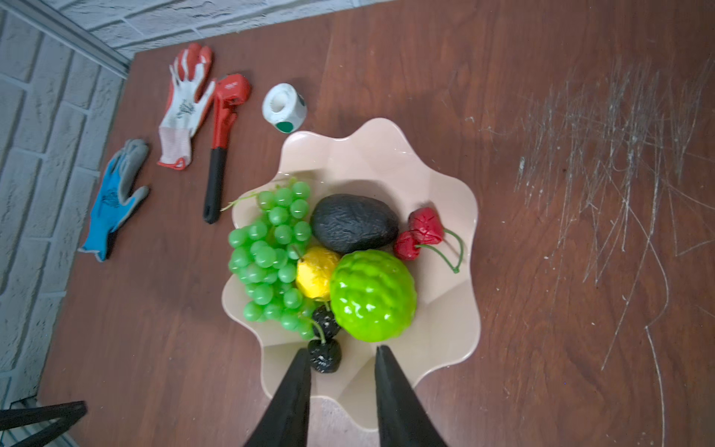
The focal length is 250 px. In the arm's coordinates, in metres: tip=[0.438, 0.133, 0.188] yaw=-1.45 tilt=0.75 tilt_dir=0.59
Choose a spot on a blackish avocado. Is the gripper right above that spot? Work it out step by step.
Blackish avocado: at (353, 222)
Going straight down, the gripper lands at: (396, 312)
Gap right in the image ≈ -0.038 m
Gap up in the image ≈ 0.071 m
Image right, in the arm's axes = (cos(yaw), sin(yaw)) = (cos(-1.45), sin(-1.45)) = (0.121, -0.993)
Image up, in the arm's axes = (-sin(yaw), cos(yaw)) = (0.993, 0.121)
Move = gap right · image right + gap up · image up = -0.038 · (0.121, -0.993) + 0.071 · (0.993, 0.121) = (0.066, 0.046) m
Target = tip + move = (0.438, 0.133) + (0.066, 0.046) = (0.504, 0.179) m
Length of the move = √(0.066² + 0.046²) = 0.080 m
Lined up (within 0.02 m)? 0.080 ≥ 0.02, so no
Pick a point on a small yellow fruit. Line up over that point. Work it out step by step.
Small yellow fruit: at (318, 261)
Going straight down, the gripper lands at: (396, 312)
Gap right in the image ≈ -0.076 m
Gap up in the image ≈ 0.038 m
Image right, in the arm's axes = (cos(yaw), sin(yaw)) = (cos(-1.45), sin(-1.45)) = (0.121, -0.993)
Image up, in the arm's axes = (-sin(yaw), cos(yaw)) = (0.993, 0.121)
Move = gap right · image right + gap up · image up = -0.076 · (0.121, -0.993) + 0.038 · (0.993, 0.121) = (0.029, 0.080) m
Target = tip + move = (0.438, 0.133) + (0.029, 0.080) = (0.467, 0.213) m
Length of the move = √(0.029² + 0.080²) = 0.085 m
Lined up already (within 0.02 m)? 0.085 ≥ 0.02, so no
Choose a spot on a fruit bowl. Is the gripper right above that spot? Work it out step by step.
Fruit bowl: at (368, 163)
Going straight down, the gripper lands at: (396, 312)
Gap right in the image ≈ -0.028 m
Gap up in the image ≈ 0.132 m
Image right, in the arm's axes = (cos(yaw), sin(yaw)) = (cos(-1.45), sin(-1.45)) = (0.121, -0.993)
Image up, in the arm's axes = (-sin(yaw), cos(yaw)) = (0.993, 0.121)
Move = gap right · image right + gap up · image up = -0.028 · (0.121, -0.993) + 0.132 · (0.993, 0.121) = (0.128, 0.044) m
Target = tip + move = (0.438, 0.133) + (0.128, 0.044) = (0.566, 0.177) m
Length of the move = √(0.128² + 0.044²) = 0.135 m
Lined up (within 0.02 m)? 0.135 ≥ 0.02, so no
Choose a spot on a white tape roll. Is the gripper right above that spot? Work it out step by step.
White tape roll: at (284, 104)
Going straight down, the gripper lands at: (396, 312)
Gap right in the image ≈ -0.147 m
Gap up in the image ≈ 0.234 m
Image right, in the arm's axes = (cos(yaw), sin(yaw)) = (cos(-1.45), sin(-1.45)) = (0.121, -0.993)
Image up, in the arm's axes = (-sin(yaw), cos(yaw)) = (0.993, 0.121)
Move = gap right · image right + gap up · image up = -0.147 · (0.121, -0.993) + 0.234 · (0.993, 0.121) = (0.215, 0.174) m
Target = tip + move = (0.438, 0.133) + (0.215, 0.174) = (0.653, 0.307) m
Length of the move = √(0.215² + 0.174²) = 0.277 m
Lined up (within 0.02 m)? 0.277 ≥ 0.02, so no
